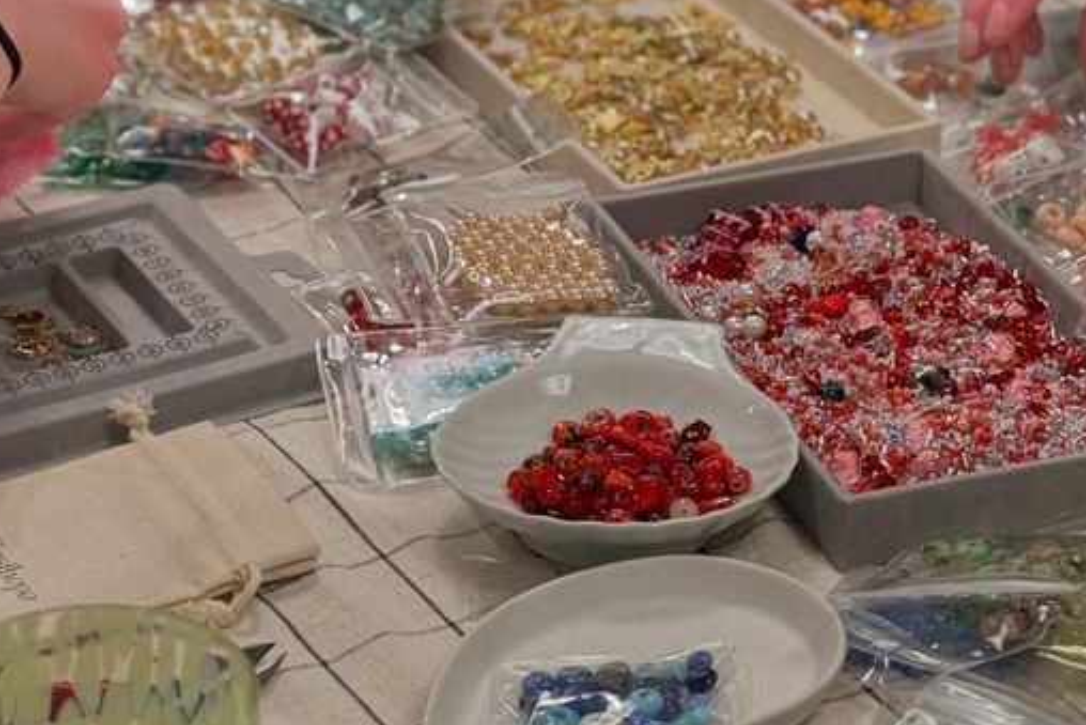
The direct distance between the white ceramic bowl @ 616,383 and the plastic bag of charms @ 488,253 works out to 0.10 m.
The shallow wooden box of beads @ 659,65 appears at a camera distance of 1.49 m.
A string stretched from the silicone bead mat @ 60,411 to the shallow wooden box of beads @ 659,65 would measure 0.33 m.
Going straight from the spot at pixel 50,484 to the spot at pixel 112,386 covers 0.05 m.
From the lens, the plastic bag of charms @ 488,253 is about 1.33 m away.
From where the picture was taken, the white ceramic bowl @ 616,383 is about 1.25 m away.
The distance separating the spot at pixel 610,580 and the spot at pixel 565,531 is roughly 0.02 m.
From the viewpoint of this photo, the silicone bead mat @ 60,411 is 1.26 m away.
